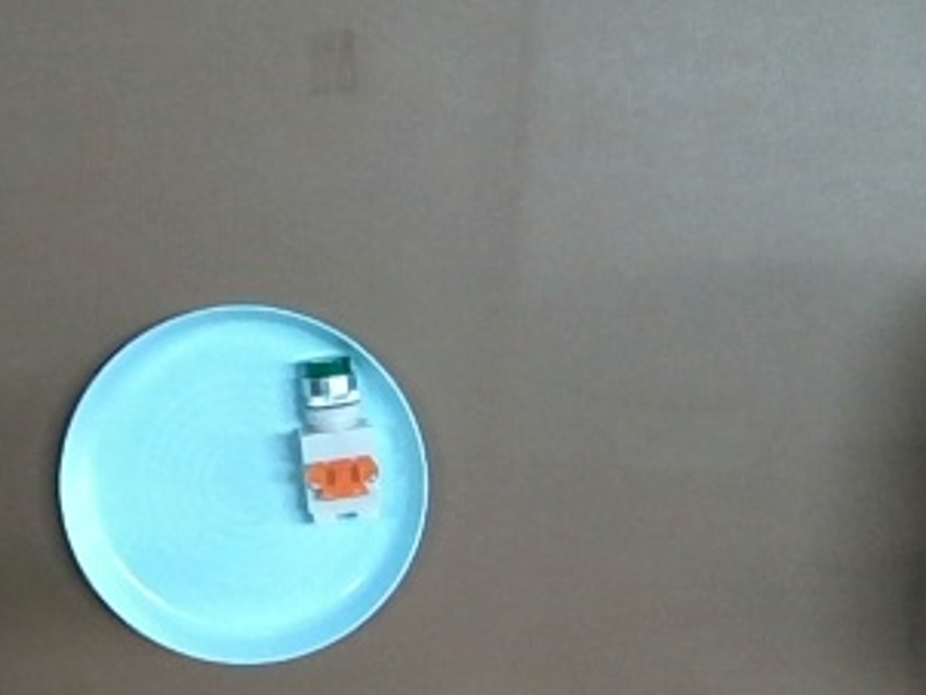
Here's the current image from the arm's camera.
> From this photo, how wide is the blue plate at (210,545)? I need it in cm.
18.7 centimeters
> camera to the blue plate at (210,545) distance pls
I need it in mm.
620 millimeters
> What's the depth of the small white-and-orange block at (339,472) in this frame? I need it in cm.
58.6 centimeters
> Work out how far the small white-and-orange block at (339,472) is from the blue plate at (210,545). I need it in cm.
8.4 centimeters
